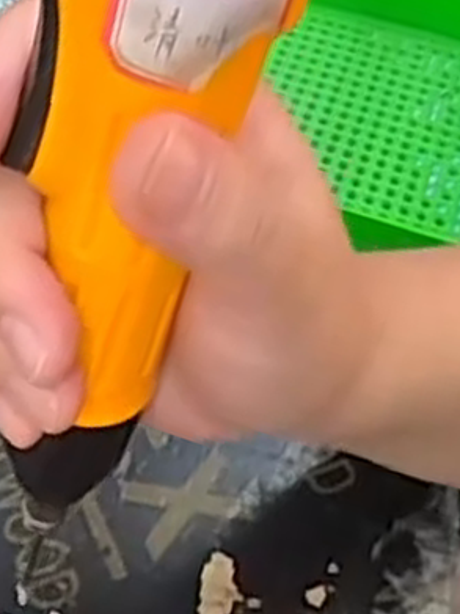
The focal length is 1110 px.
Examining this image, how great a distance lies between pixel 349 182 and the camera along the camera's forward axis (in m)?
0.44

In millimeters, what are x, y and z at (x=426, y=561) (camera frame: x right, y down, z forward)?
(62, 80, 365)

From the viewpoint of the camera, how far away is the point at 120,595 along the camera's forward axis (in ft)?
1.15

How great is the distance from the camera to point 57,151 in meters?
0.20

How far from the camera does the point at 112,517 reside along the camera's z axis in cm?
36.3

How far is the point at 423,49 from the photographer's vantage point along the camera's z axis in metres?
0.49

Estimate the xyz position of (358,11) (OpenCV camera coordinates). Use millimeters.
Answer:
(59, -134, 498)

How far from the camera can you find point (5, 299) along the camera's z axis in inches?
8.31

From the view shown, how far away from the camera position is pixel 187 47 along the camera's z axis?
0.591ft

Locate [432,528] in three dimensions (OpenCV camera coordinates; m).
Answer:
(0.065, 0.071, 0.370)

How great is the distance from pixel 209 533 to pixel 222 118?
201mm

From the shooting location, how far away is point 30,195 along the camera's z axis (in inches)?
8.41

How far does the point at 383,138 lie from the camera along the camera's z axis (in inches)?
18.05
